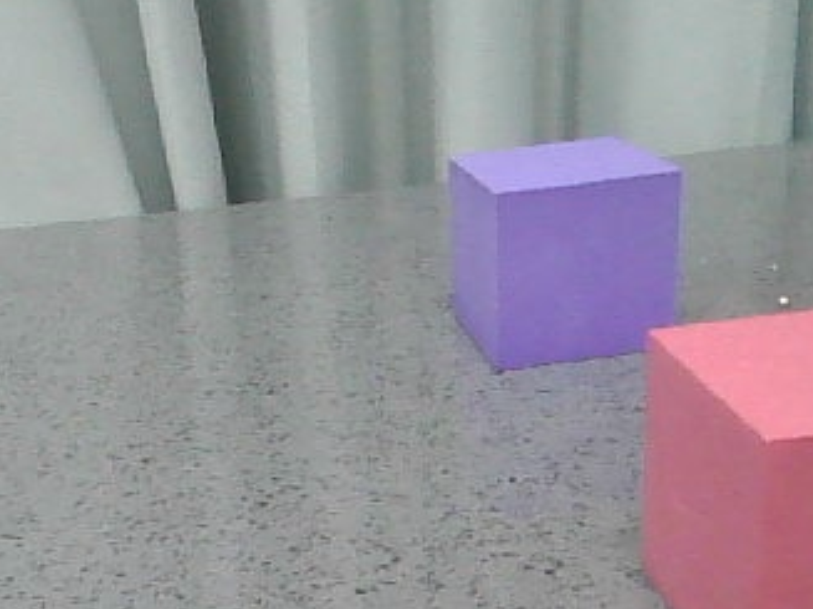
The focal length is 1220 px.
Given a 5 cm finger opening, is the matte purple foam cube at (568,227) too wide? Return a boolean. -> True
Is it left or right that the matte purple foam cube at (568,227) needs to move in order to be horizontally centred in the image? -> Left
